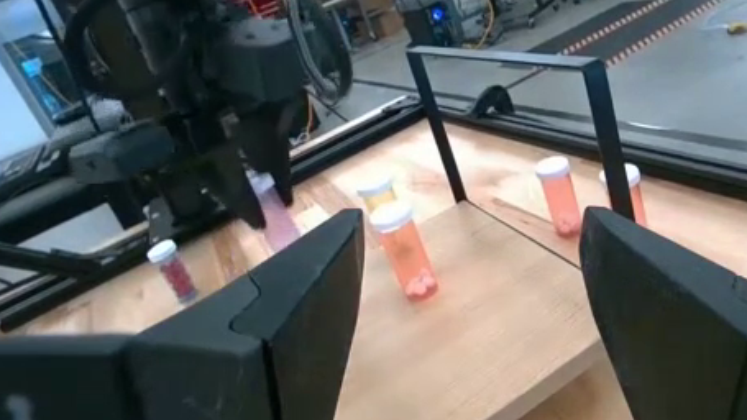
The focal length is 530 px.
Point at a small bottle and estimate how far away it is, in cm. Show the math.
Pixel: (391, 219)
Endpoints: (388, 204), (420, 299)
Apparent size = sqrt((420 - 388)**2 + (299 - 204)**2) = 100 px
Real size ~ 6.8 cm
Depth = focal length * real size / apparent size = 530 * 6.8 / 100 = 36.0 cm
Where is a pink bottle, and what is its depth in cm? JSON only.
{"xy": [281, 228], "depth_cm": 39.6}
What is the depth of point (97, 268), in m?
0.658
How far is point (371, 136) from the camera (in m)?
0.833
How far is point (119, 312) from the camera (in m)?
0.588
